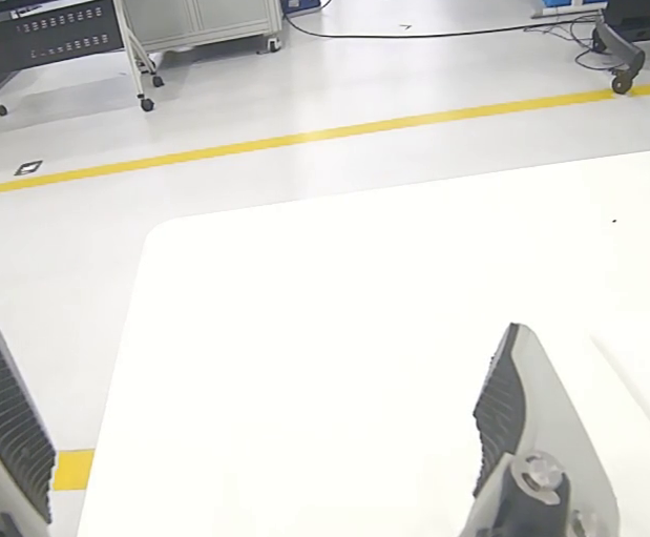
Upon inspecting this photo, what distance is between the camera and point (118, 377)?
14.13 inches

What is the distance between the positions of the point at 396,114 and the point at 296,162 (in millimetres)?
548

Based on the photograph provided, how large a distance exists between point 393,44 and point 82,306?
2291mm

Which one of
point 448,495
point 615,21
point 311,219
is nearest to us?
point 448,495

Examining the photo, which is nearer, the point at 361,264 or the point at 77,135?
the point at 361,264

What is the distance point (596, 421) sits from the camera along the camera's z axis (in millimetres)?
309

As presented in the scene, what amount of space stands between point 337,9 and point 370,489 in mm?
3967

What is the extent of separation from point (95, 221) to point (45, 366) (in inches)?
28.50

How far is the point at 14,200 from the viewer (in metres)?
2.085

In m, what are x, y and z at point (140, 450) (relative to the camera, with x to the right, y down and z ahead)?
(-0.122, 0.120, 0.313)

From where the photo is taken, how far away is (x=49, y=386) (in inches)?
51.30

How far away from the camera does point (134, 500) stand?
0.288 meters

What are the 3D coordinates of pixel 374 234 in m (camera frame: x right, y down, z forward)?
(0.043, -0.029, 0.457)

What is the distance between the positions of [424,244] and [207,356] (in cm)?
20.7

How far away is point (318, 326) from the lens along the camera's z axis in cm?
38.2

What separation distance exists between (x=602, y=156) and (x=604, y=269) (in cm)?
169.9

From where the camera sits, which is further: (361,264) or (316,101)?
(316,101)

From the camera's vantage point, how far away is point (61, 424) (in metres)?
1.206

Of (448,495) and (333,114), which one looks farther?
(333,114)

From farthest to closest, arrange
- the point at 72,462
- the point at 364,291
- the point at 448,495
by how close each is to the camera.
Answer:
the point at 72,462 → the point at 364,291 → the point at 448,495

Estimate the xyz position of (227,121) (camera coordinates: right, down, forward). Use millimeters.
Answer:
(-474, -714, 2448)

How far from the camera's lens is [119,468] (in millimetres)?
304

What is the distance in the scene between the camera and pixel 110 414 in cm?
33.6
